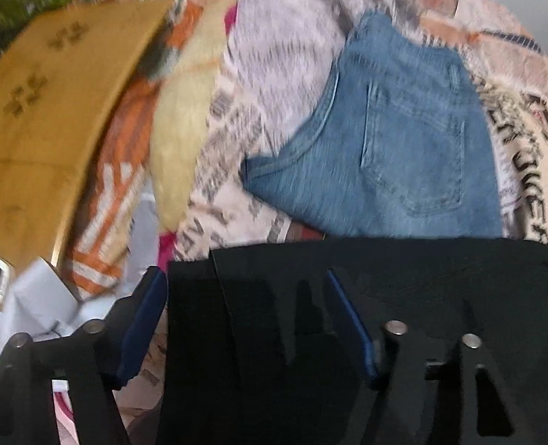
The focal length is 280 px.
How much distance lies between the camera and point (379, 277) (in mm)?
176

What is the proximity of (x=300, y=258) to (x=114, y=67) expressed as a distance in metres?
0.32

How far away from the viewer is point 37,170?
20.9 centimetres

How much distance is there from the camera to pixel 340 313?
0.318 feet

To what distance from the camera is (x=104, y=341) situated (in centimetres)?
6.5

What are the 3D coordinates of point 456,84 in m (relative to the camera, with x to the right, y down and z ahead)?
(0.234, -0.163, 0.261)

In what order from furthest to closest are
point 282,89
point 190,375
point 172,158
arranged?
point 282,89, point 172,158, point 190,375

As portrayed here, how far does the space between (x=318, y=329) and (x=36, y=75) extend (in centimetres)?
45.9

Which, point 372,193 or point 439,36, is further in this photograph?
point 439,36

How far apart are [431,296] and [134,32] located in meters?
0.46

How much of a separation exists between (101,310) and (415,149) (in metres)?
0.35

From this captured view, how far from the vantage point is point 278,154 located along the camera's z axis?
21.5 centimetres

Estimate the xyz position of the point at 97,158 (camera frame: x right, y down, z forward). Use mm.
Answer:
(-193, -68, 257)

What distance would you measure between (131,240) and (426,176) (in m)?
0.29

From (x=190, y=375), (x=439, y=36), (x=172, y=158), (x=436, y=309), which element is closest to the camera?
(x=190, y=375)

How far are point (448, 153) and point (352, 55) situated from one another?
14.6 cm

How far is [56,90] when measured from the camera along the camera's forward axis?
0.795 feet

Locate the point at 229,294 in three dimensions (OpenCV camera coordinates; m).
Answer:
(-0.025, 0.042, 0.157)

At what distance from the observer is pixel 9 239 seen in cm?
18.3

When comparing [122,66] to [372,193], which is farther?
[122,66]

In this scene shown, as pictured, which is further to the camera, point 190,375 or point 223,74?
point 223,74

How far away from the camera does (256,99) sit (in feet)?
0.80

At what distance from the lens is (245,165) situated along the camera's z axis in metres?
0.20
